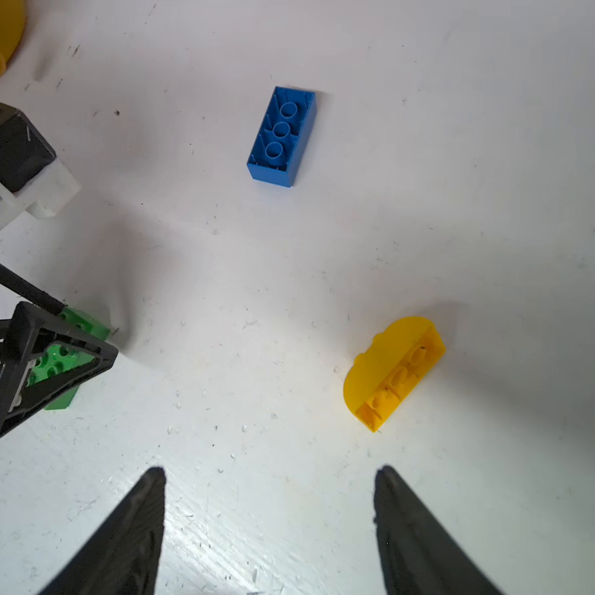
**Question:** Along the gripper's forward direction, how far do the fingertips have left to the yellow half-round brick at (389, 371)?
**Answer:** 0.084 m

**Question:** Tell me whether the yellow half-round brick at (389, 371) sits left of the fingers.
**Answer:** no

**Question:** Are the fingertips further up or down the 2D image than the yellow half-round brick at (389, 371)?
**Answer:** down

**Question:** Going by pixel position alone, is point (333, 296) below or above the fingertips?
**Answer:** above

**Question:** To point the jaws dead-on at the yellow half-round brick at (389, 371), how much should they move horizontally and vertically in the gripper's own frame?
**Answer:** right 0.064 m and down 0.029 m

